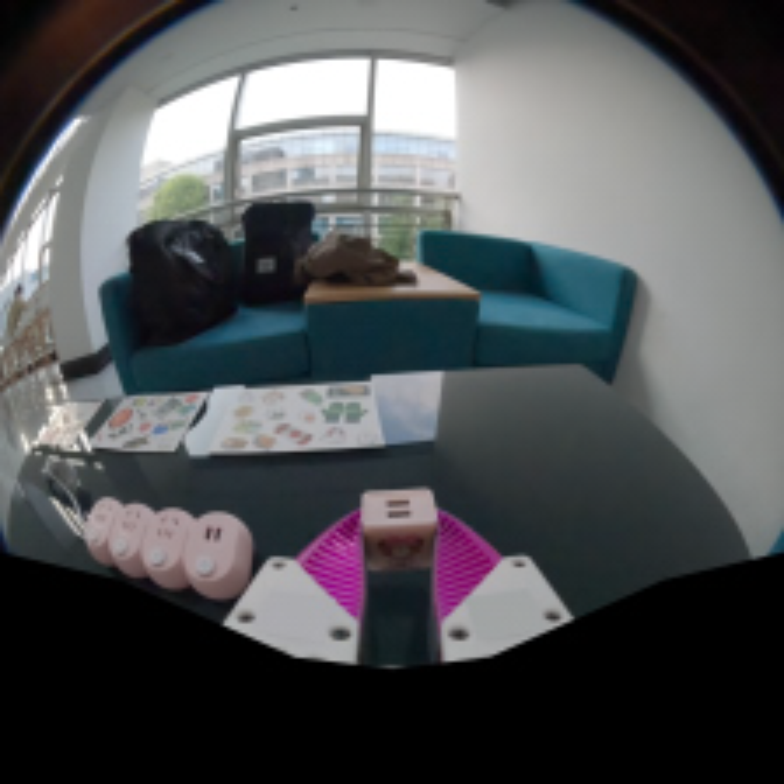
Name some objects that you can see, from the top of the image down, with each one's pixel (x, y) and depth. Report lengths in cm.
1. black backpack: [278, 236]; 99.8 cm
2. brown cloth jacket: [337, 257]; 76.6 cm
3. black backpack: [183, 271]; 68.2 cm
4. teal sofa: [540, 302]; 119.0 cm
5. wooden side table: [428, 323]; 78.1 cm
6. teal sofa: [264, 344]; 73.2 cm
7. white sticker sheet: [285, 418]; 37.7 cm
8. white sticker sheet: [141, 421]; 34.7 cm

